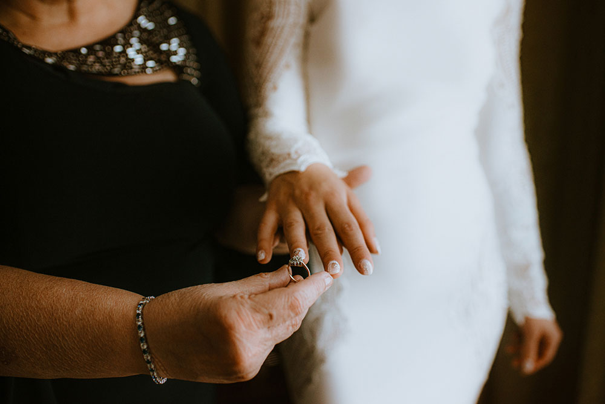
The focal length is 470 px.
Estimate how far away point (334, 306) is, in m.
0.515
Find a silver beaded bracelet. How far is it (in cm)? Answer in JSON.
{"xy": [144, 341], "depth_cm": 35.1}
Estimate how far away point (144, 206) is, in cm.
51.6
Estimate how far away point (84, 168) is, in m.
0.475
